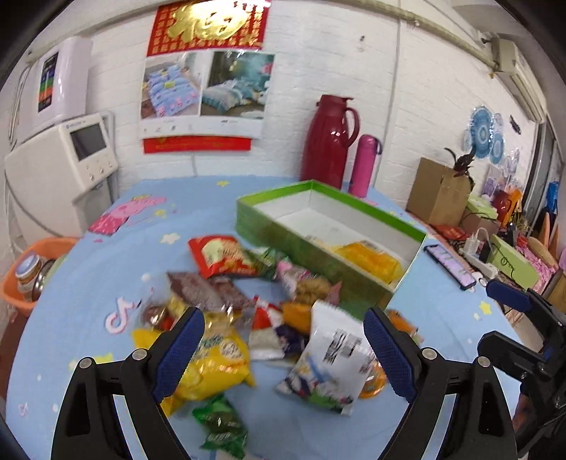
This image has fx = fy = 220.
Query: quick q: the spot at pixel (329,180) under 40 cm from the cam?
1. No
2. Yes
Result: 1
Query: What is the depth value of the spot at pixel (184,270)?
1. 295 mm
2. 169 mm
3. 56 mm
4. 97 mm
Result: 1
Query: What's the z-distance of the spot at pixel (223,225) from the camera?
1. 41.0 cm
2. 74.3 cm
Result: 1
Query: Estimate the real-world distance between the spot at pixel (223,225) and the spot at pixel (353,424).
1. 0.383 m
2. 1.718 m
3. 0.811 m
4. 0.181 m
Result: 1
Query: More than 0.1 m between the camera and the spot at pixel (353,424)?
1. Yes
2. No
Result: 1
